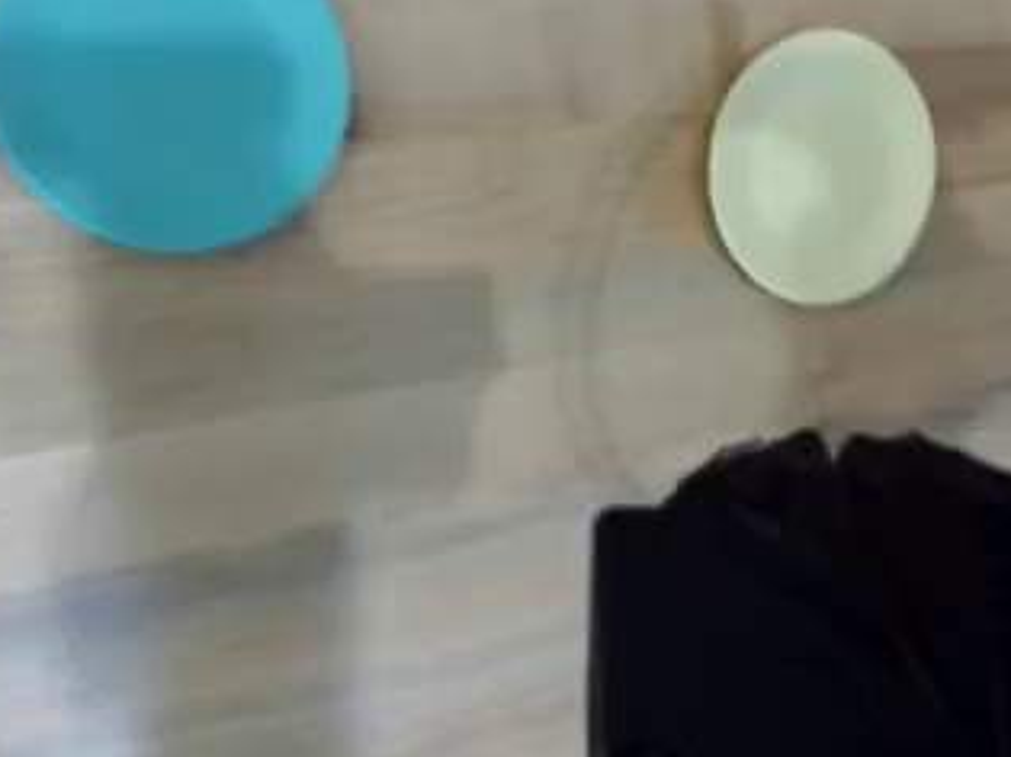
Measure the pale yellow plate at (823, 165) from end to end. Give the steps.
True size ≈ 11.5 cm
Edge pixels: (823, 30), (823, 306)
Apparent size = 306 − 30 = 276 px
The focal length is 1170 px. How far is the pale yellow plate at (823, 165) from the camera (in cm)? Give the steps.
Distance from the camera = focal length × true size ÷ apparent size = 1170 × 11.5 ÷ 276 = 48.8 cm
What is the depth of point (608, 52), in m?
0.452
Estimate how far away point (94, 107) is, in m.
0.374
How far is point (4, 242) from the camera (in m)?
0.373
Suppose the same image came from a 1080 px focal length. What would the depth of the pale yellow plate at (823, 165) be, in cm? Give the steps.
Distance from the camera = focal length × true size ÷ apparent size = 1080 × 11.5 ÷ 276 = 45.0 cm
